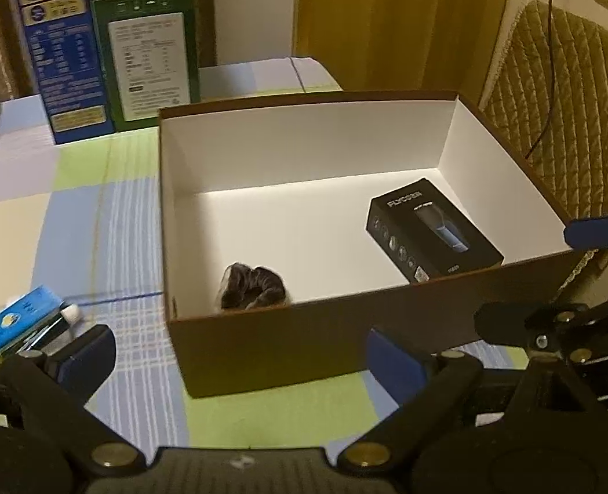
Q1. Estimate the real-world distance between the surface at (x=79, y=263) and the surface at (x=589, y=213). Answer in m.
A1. 0.784 m

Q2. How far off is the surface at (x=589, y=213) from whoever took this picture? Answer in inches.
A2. 25.4 in

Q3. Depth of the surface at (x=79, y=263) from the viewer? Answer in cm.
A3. 39.4 cm

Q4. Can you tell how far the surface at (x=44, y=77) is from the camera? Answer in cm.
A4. 44.1 cm

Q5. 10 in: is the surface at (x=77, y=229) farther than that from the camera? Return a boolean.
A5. True

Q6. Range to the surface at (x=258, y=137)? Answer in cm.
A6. 43.7 cm

